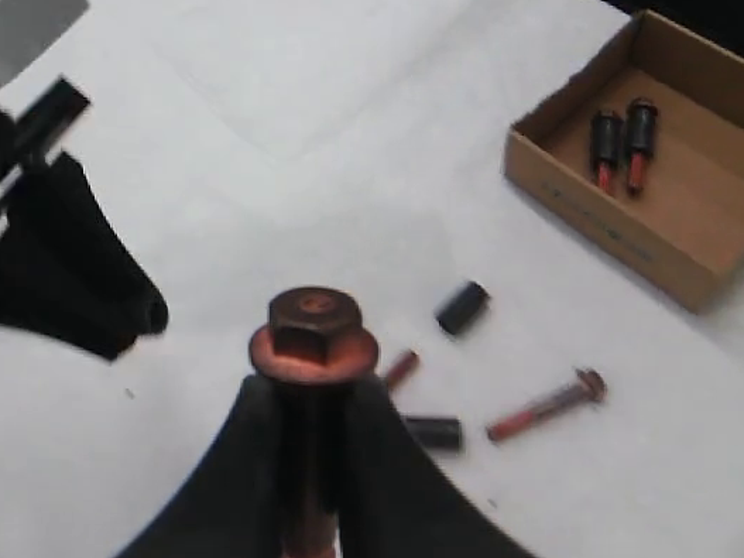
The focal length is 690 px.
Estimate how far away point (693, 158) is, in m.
0.477
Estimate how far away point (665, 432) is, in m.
0.406
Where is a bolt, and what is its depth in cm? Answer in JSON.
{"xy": [590, 389], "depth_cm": 41.6}
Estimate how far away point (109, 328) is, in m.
0.264
